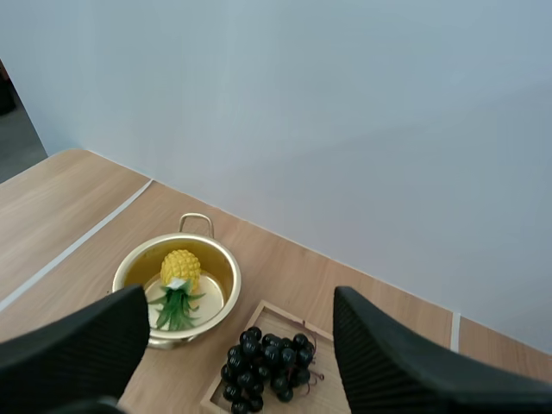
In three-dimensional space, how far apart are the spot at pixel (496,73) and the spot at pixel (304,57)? 20.4 centimeters
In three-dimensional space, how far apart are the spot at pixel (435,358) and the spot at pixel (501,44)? 35.5 centimeters
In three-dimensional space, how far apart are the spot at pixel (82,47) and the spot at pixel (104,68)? 4.4 centimeters
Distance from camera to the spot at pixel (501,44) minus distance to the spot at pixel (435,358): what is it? 24.4 centimeters
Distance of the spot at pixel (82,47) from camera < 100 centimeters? yep
